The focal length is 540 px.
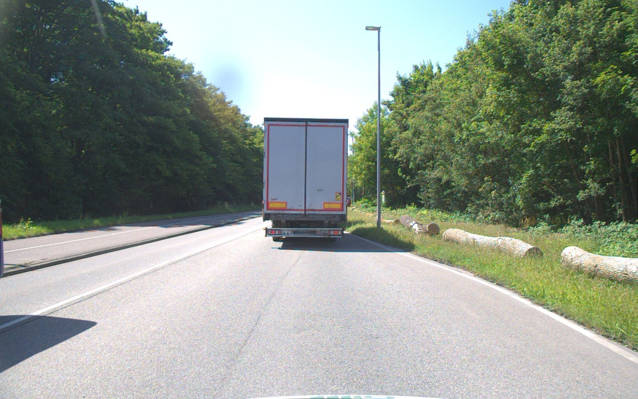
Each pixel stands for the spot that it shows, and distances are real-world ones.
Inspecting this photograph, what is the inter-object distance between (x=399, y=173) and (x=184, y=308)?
143 feet

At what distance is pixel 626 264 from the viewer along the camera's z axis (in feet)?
29.0

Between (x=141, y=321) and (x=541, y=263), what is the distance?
773cm

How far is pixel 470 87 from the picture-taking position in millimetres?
28970

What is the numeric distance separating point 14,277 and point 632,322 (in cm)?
775

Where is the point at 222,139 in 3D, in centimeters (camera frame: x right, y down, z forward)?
(-1234, -653, 6529)

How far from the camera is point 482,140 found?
25668mm

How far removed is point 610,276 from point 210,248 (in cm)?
1056

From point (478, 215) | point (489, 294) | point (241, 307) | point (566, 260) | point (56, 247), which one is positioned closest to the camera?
point (241, 307)

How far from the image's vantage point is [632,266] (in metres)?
8.69

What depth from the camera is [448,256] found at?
41.9 ft

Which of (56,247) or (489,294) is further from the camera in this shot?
(56,247)

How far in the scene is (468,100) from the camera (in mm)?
26898

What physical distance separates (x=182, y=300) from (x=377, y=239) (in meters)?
12.1

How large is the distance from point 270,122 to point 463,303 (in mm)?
9331

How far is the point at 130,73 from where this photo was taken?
35.8 metres

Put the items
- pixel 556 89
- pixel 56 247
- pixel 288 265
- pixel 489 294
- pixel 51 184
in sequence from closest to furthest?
pixel 489 294 < pixel 288 265 < pixel 56 247 < pixel 556 89 < pixel 51 184

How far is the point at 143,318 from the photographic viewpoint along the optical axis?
22.7 ft

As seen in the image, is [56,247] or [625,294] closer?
[625,294]

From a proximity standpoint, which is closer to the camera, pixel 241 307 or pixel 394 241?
pixel 241 307

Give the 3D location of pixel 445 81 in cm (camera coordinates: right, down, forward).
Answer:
(798, -720, 3522)

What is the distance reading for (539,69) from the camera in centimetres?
2034

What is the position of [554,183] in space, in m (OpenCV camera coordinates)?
(10.33, -0.56, 24.06)
